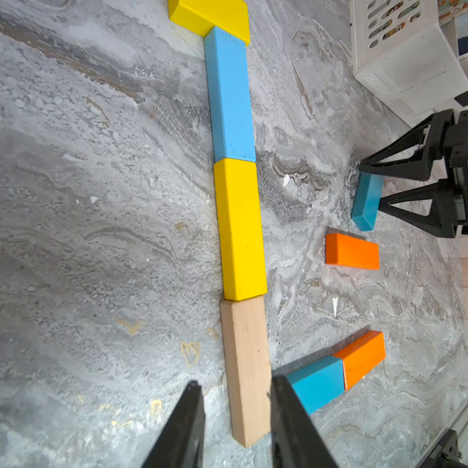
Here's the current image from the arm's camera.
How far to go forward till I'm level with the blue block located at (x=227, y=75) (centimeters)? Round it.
15 cm.
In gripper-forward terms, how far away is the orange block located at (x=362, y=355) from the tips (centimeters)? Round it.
13 cm.
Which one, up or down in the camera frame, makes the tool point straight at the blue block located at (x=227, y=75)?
Up.
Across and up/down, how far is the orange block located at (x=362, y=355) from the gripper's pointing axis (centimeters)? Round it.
13 cm to the right, then 13 cm down.
